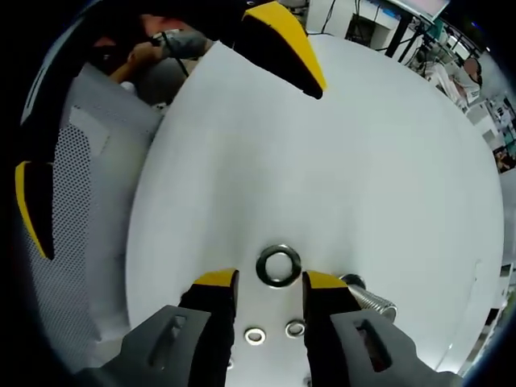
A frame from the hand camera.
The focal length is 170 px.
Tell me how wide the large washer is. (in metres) 0.036 metres
